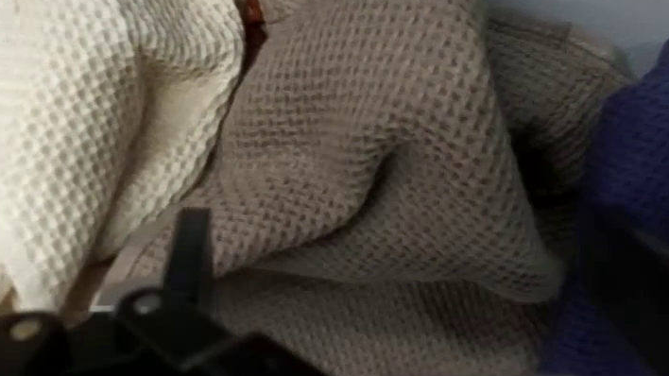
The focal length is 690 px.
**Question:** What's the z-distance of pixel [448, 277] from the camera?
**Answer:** 246mm.

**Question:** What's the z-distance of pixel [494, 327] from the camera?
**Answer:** 295mm.

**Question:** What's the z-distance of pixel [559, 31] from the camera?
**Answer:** 272mm.

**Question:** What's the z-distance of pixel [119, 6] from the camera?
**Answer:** 227mm.

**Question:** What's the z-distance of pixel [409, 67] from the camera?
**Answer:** 207mm.

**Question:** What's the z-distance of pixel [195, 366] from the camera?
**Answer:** 94mm.

